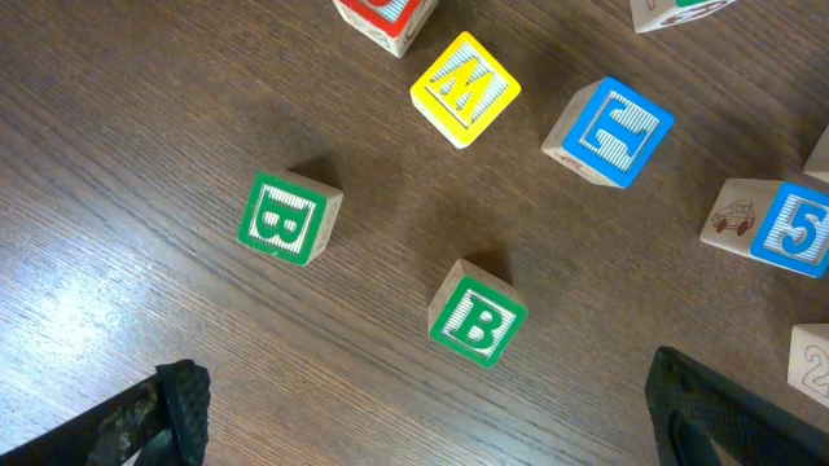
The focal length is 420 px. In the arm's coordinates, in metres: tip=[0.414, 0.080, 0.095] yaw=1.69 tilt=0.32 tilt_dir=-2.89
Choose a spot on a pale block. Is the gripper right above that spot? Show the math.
Pale block: at (810, 335)
Spot straight below the gripper: (422, 276)
Offset right in the image ≈ 0.172 m
Offset up in the image ≈ -0.022 m
Image right, in the arm's axes = (cos(yaw), sin(yaw)) = (cos(1.69), sin(1.69)) = (-0.119, 0.993)
Image up, in the arm's axes = (-sin(yaw), cos(yaw)) = (-0.993, -0.119)
Move = offset right * image right + offset up * image up = 0.172 * (-0.119, 0.993) + (-0.022) * (-0.993, -0.119) = (0.001, 0.173) m
New position = tip + move = (0.414, 0.080) + (0.001, 0.173) = (0.415, 0.253) m
Length of the move = sqrt(0.001^2 + 0.173^2) = 0.173 m
Lined up (within 0.02 m)? 0.173 >= 0.02, so no
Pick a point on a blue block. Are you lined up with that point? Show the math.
Blue block: at (790, 245)
Spot straight below the gripper: (422, 276)
Offset right in the image ≈ 0.139 m
Offset up in the image ≈ 0.023 m
Image right, in the arm's axes = (cos(yaw), sin(yaw)) = (cos(1.69), sin(1.69)) = (-0.119, 0.993)
Image up, in the arm's axes = (-sin(yaw), cos(yaw)) = (-0.993, -0.119)
Move = offset right * image right + offset up * image up = 0.139 * (-0.119, 0.993) + 0.023 * (-0.993, -0.119) = (-0.039, 0.135) m
New position = tip + move = (0.414, 0.080) + (-0.039, 0.135) = (0.375, 0.215) m
Length of the move = sqrt((-0.039)^2 + 0.135^2) = 0.141 m
Lined up (within 0.02 m)? 0.141 >= 0.02, so no
